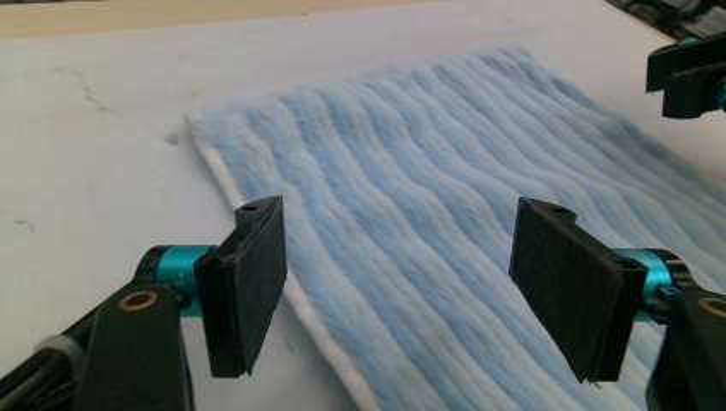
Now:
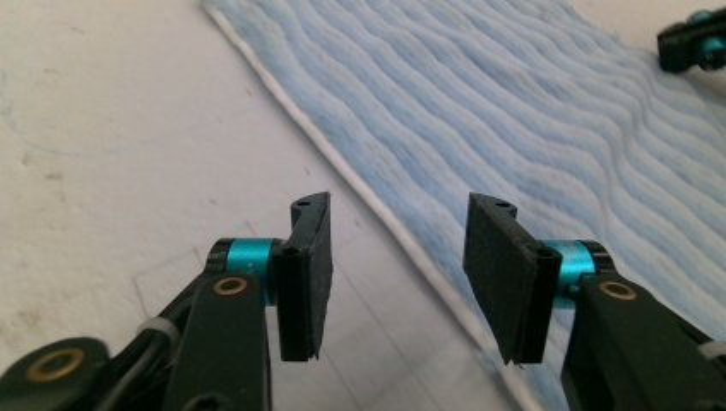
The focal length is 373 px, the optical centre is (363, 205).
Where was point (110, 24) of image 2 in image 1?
[70, 192]
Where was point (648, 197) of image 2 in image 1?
out of view
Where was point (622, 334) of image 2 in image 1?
on the gripper
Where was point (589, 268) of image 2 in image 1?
on the gripper
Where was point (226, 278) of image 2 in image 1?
on the gripper
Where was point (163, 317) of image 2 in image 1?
on the gripper
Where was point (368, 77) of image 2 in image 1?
[430, 262]
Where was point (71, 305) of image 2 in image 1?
out of view
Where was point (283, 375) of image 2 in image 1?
out of view
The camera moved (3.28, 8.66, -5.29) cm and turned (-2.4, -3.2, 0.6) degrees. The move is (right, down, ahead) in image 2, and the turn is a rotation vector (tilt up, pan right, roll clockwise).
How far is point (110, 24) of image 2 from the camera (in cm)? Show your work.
Same point in image 1: (70, 192)
Lens distortion: small
Corrected for the turn = (70, 192) rotated by (2.4, 3.2, -0.6) degrees = (102, 180)
Shift in y = 180 − 24 = 156 px
Pixels from centre = 180 − 205 = -25 px
Depth = (focal length × move down − pixels from centre × move ahead) / shift = (373 × 8.66 − (-25) × (-5.29)) / 156 = (3230.18 − 132.25) / 156 = 3097.93 / 156 = 19.9 cm
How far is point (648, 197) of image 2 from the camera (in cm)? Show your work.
Same point in image 1: out of view, so can't triangulate
Depth ≈ 18.1 cm
